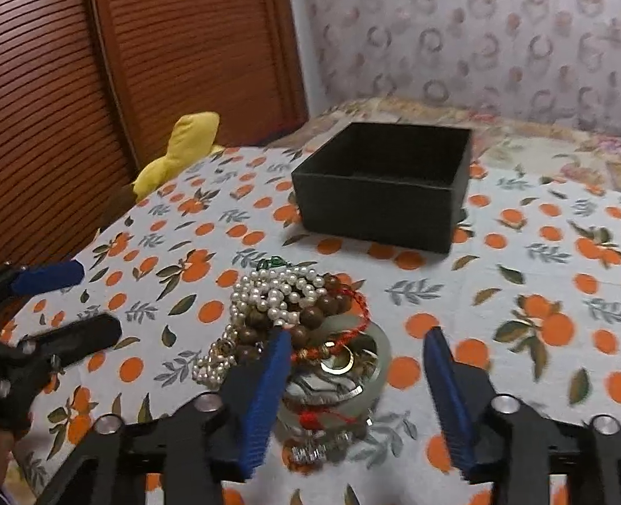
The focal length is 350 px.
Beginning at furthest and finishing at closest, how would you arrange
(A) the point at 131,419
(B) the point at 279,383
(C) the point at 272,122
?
1. (C) the point at 272,122
2. (A) the point at 131,419
3. (B) the point at 279,383

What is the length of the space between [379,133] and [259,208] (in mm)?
147

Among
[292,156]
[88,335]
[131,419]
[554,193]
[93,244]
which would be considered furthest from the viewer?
[292,156]

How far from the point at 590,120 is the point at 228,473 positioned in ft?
7.349

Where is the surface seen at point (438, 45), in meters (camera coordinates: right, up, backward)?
(0.703, 1.207, -1.684)

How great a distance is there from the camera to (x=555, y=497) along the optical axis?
0.338ft

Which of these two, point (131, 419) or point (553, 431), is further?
point (131, 419)

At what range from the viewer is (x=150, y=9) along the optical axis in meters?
0.730

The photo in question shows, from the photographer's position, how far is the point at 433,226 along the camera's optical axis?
0.790ft

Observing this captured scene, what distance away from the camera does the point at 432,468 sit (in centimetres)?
13.7

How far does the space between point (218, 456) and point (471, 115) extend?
1477 mm

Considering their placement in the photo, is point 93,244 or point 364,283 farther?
point 93,244

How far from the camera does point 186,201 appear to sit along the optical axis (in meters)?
0.412

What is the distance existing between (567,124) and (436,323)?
6.806 ft

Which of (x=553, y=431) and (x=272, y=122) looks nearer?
(x=553, y=431)

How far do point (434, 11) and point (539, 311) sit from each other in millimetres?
2040

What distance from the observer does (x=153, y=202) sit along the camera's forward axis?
1.424ft

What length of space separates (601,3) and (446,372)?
7.108 ft

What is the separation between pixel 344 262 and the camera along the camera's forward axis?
269 mm

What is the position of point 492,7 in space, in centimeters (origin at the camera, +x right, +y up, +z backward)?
(94.0, 135.0, -138.1)

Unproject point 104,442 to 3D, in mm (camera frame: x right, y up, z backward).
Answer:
(-49, -43, -62)

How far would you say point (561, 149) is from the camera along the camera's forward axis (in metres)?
0.932

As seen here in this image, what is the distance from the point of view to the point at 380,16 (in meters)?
1.742
